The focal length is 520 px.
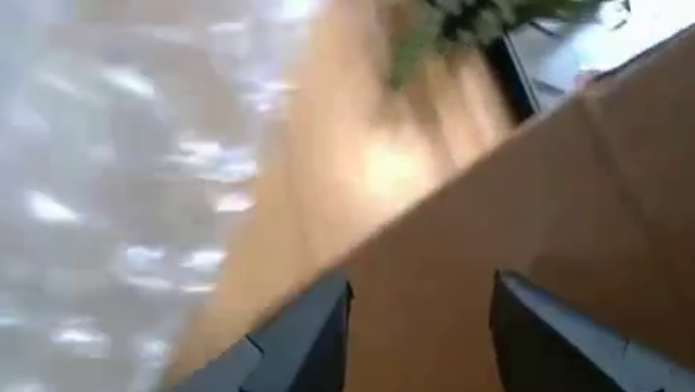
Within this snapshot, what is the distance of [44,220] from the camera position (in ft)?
0.61

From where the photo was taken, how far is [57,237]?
18.6 centimetres

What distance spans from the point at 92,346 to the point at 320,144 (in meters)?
0.15

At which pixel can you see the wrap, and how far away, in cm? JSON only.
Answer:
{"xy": [15, 162], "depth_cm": 18.9}

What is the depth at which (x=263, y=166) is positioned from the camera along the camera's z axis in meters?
0.26

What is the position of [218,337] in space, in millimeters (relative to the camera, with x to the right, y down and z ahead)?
(-50, 55, 205)

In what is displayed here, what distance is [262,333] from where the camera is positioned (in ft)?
0.25

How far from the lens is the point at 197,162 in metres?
0.23

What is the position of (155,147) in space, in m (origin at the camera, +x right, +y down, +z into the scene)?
(-0.080, -0.020, 0.225)

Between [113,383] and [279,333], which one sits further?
[113,383]

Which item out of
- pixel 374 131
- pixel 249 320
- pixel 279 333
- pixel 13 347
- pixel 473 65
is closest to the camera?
pixel 279 333

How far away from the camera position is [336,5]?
0.35 metres

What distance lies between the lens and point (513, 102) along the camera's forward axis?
1.475 feet

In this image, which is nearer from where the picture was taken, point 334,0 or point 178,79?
point 178,79

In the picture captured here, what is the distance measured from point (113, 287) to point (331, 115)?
0.516 ft

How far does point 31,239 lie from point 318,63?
0.19m

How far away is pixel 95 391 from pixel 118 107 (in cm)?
11.3

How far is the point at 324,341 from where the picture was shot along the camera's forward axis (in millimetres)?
77
